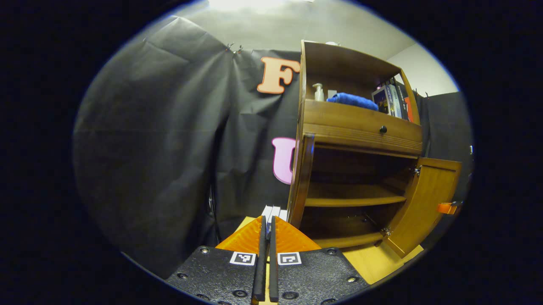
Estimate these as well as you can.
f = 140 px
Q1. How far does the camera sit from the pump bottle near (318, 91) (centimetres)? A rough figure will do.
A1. Somewhere near 59 centimetres.

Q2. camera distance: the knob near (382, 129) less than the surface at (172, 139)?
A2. yes

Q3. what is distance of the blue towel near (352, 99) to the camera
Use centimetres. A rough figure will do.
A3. The blue towel near (352, 99) sits about 38 centimetres away.

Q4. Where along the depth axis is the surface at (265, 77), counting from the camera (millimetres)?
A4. The depth is 734 millimetres.

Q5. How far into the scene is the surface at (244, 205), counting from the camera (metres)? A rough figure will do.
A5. Its depth is about 0.78 metres.

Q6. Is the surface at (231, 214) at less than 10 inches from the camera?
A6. no

